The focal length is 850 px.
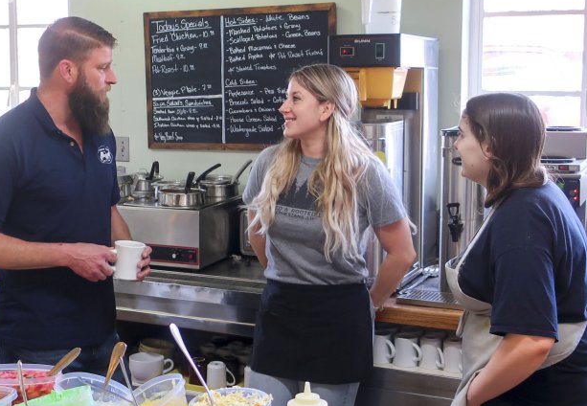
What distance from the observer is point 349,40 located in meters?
2.97

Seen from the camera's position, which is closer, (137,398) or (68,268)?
(137,398)

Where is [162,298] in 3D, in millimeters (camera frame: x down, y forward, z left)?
(365, 3240, 503)

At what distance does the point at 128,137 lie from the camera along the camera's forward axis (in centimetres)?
409

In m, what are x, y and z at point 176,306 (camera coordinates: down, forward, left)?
(0.40, 3.22, 0.44)

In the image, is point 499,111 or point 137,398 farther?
point 499,111

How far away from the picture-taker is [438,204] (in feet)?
11.3

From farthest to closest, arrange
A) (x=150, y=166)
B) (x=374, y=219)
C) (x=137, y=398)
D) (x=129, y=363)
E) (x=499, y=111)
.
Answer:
(x=150, y=166), (x=129, y=363), (x=374, y=219), (x=499, y=111), (x=137, y=398)

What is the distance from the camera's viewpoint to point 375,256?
291cm

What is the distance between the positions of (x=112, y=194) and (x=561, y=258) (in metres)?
1.28

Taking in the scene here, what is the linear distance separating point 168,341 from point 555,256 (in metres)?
2.05

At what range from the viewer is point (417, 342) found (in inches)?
114

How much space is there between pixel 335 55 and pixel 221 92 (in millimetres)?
973

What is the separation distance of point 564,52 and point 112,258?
7.07ft

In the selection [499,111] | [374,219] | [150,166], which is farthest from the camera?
[150,166]

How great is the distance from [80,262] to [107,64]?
59 centimetres

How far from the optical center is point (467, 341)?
7.00 feet

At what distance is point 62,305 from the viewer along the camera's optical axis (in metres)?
2.28

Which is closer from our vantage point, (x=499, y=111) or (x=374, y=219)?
(x=499, y=111)

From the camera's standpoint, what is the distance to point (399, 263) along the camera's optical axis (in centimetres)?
259

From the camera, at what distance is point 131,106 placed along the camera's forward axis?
4.07 metres

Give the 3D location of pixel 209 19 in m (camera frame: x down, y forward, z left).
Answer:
(-0.82, 3.83, 0.38)

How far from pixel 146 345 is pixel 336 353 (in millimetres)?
1246
